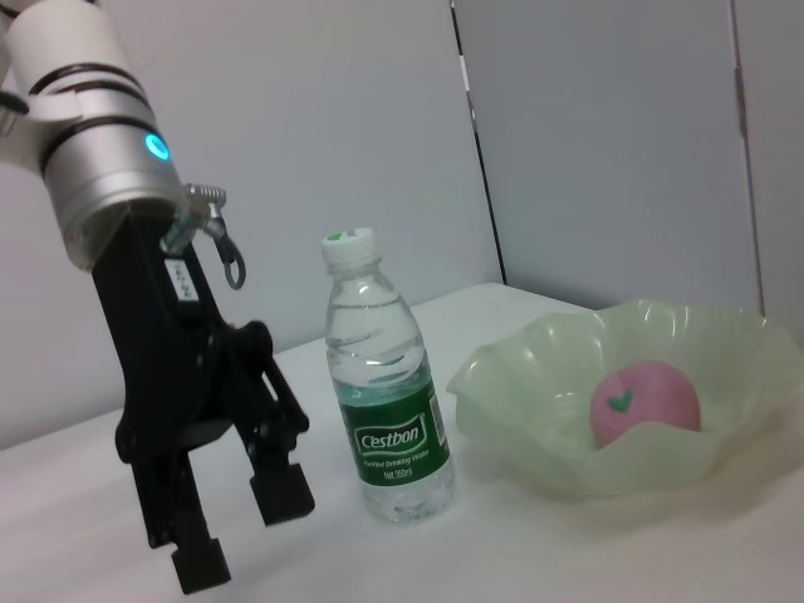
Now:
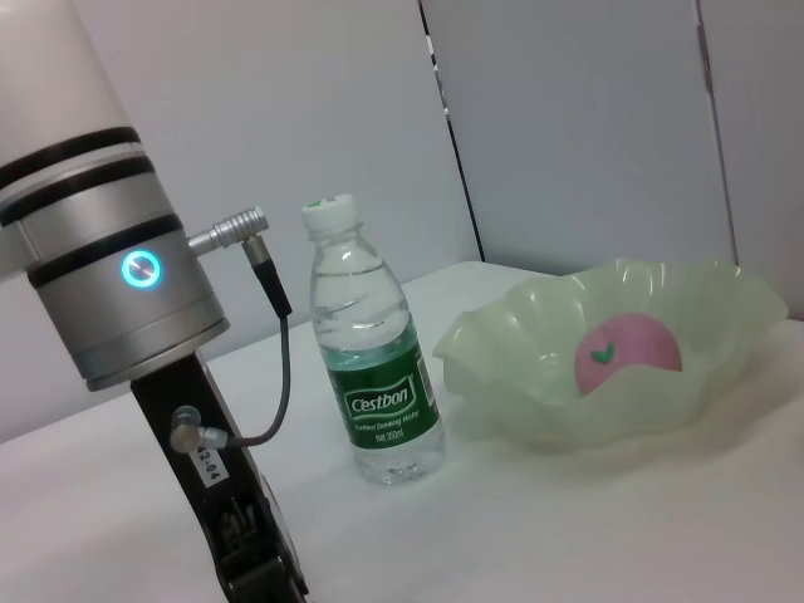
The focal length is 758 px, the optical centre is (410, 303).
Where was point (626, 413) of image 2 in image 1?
[640, 468]
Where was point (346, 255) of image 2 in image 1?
[363, 289]
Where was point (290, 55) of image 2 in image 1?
[321, 70]
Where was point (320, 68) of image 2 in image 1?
[350, 84]
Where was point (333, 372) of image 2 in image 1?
[344, 406]
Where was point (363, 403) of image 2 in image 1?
[373, 440]
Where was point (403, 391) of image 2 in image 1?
[414, 430]
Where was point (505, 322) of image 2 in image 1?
[522, 357]
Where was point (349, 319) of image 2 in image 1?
[363, 355]
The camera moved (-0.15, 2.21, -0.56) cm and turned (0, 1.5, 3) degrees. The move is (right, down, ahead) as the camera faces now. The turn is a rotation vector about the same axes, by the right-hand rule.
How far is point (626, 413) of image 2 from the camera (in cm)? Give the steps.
Match in image 1: (640, 468)
Lens distortion: small
With the camera's turn undone = (640, 468) rotated by (0, -1.5, -3) degrees = (627, 455)
Disparity in y = 455 - 413 = 42 px
Pixels from centre = 455 - 303 = 152 px
Depth = (focal length * move down - pixels from centre * move ahead) / disparity = (758 * 2.21 - 152 * (-0.56)) / 42 = (1675.18 - (-85.12)) / 42 = 1760.3 / 42 = 41.9 cm
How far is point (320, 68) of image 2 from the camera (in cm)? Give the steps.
Match in image 1: (350, 84)
Lens distortion: small
With the camera's turn undone = (350, 84) rotated by (0, -1.5, -3) degrees = (319, 87)
Disparity in y = 87 - 68 = 19 px
Pixels from centre = 87 - 303 = -216 px
Depth = (focal length * move down - pixels from centre * move ahead) / disparity = (758 * 2.21 - (-216) * (-0.56)) / 19 = (1675.18 - 120.96) / 19 = 1554.22 / 19 = 81.8 cm
